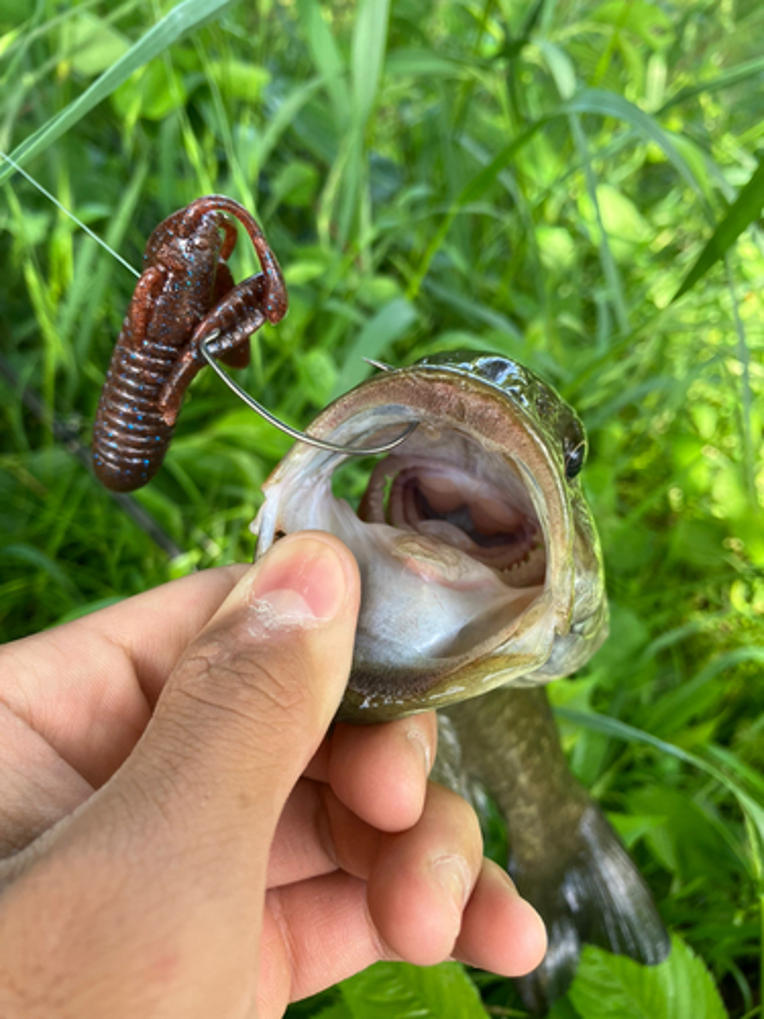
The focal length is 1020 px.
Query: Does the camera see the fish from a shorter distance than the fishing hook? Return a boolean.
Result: False
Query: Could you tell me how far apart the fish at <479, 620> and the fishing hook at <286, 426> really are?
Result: 7.2 centimeters
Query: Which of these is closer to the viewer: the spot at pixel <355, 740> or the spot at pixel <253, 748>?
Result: The spot at pixel <253, 748>
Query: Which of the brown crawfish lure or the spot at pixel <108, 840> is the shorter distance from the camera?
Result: The spot at pixel <108, 840>
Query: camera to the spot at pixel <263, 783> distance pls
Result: 20.2 centimeters
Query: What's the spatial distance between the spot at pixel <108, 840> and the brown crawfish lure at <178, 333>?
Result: 10.6 centimeters
